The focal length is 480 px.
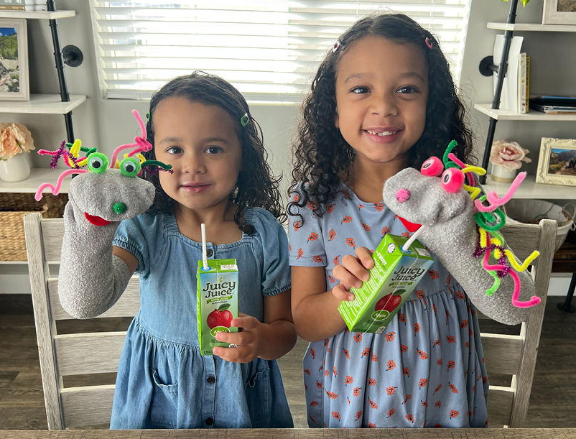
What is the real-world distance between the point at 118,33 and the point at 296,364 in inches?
65.6

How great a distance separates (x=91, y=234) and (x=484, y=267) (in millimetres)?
531

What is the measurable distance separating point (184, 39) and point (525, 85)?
59.9 inches

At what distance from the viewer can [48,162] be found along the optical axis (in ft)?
7.55

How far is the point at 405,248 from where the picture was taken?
2.06ft

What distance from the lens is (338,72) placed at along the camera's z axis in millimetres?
841

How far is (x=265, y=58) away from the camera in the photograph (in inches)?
88.3

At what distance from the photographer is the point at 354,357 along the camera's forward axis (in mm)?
872

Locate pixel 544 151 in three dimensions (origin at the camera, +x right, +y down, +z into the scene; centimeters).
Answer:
(122, -32, 230)

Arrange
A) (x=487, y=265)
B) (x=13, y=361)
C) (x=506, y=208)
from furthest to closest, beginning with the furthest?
1. (x=506, y=208)
2. (x=13, y=361)
3. (x=487, y=265)

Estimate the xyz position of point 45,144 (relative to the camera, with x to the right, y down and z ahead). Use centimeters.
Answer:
(-114, -35, 227)

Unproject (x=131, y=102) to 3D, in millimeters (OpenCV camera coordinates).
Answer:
(-722, -539, 2220)

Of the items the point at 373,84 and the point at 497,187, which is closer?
the point at 373,84

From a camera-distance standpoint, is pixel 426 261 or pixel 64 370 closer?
pixel 426 261

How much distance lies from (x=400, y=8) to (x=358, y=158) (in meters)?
1.59

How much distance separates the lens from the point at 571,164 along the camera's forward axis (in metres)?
2.30

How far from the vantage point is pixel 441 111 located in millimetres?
834

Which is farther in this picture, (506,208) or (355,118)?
(506,208)

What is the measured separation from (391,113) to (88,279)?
0.52 metres

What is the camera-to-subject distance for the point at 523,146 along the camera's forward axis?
2.42m

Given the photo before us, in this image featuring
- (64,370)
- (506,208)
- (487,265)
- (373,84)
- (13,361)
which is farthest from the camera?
(506,208)

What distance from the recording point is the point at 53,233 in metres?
0.87

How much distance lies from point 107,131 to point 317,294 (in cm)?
176
